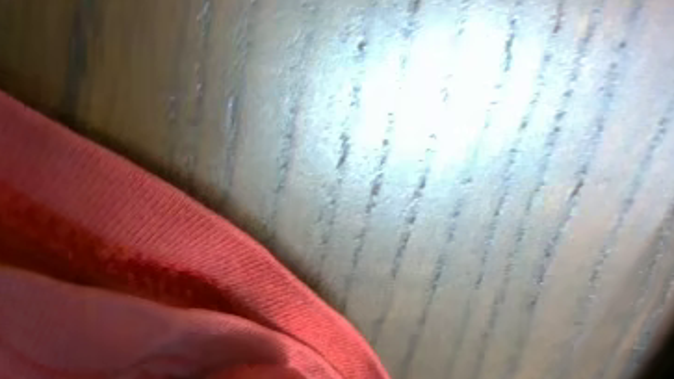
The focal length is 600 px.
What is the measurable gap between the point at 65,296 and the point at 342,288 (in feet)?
0.139

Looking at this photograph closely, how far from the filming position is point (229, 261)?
8.5 centimetres

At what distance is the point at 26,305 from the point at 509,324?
0.081m

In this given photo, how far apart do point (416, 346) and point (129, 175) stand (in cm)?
6.0

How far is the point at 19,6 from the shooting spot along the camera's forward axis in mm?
63

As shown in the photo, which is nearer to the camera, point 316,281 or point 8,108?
point 8,108

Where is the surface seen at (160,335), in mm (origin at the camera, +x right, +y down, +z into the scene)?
(-25, 21, 82)

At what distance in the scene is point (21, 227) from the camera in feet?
0.242

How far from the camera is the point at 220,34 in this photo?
7.2 cm

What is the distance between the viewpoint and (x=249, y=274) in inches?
3.41

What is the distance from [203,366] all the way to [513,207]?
54 mm

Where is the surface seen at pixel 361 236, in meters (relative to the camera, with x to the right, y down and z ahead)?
(0.003, 0.007, 0.093)

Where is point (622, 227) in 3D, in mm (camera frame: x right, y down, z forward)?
(46, 6, 107)

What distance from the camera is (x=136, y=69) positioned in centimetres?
7.0

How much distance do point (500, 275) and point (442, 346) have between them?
16 mm

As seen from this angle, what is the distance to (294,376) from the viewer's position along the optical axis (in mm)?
91

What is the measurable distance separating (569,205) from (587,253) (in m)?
0.012

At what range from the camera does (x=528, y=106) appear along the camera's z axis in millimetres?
90

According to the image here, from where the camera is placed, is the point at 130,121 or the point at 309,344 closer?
the point at 130,121

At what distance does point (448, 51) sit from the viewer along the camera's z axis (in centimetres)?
8.2

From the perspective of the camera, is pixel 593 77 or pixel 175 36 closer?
pixel 175 36
